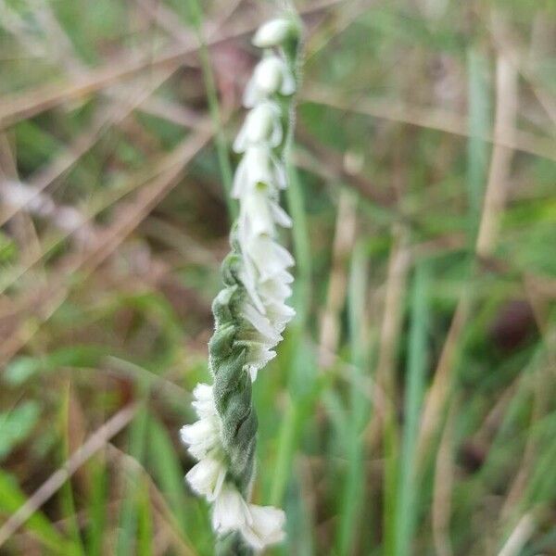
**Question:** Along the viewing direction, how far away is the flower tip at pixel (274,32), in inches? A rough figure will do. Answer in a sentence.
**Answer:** Measured from the camera, the flower tip at pixel (274,32) is 6 in away.

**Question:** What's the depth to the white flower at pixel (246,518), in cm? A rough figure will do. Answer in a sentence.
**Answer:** In this image, the depth of the white flower at pixel (246,518) is roughly 15 cm.

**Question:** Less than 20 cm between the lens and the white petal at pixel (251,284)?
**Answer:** Yes.

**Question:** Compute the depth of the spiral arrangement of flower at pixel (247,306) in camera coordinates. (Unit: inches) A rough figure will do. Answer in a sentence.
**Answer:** The distance from the camera to the spiral arrangement of flower at pixel (247,306) is 5 in.

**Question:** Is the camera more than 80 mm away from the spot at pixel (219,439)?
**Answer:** Yes.

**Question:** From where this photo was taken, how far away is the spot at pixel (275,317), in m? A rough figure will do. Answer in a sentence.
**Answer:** Along the camera's viewing axis, the spot at pixel (275,317) is 0.14 m out.

